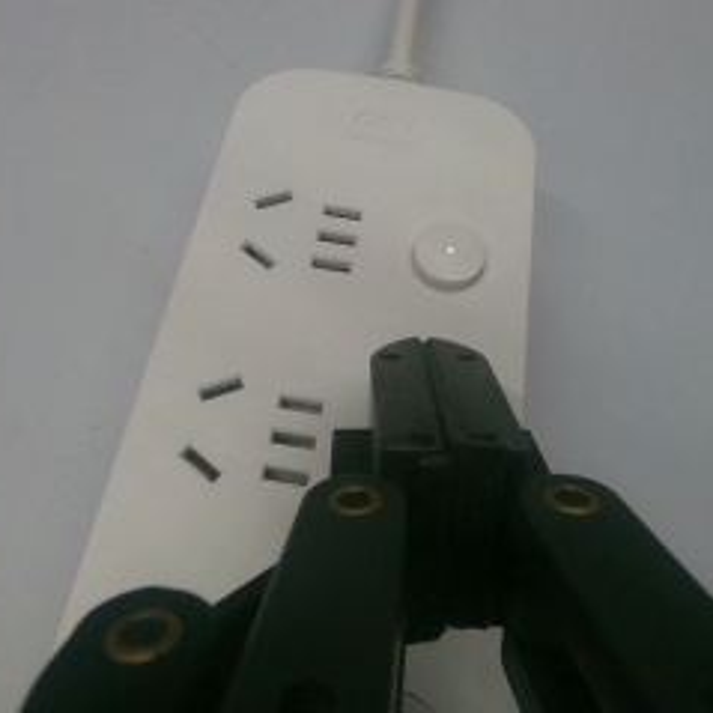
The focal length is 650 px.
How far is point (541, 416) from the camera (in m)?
0.147
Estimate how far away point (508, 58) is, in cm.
19.8
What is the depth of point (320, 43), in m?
0.196
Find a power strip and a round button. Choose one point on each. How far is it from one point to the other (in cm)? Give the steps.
Power strip: pixel (317, 296), depth ~ 12.2 cm
Round button: pixel (448, 255), depth ~ 12.6 cm
Gap across the image ~ 2.7 cm
Depth gap = 12.6 - 12.2 = 0.4 cm
Distance = sqrt(gap across the image**2 + depth gap**2) = sqrt(2.7**2 + 0.4**2) = 2.7 cm
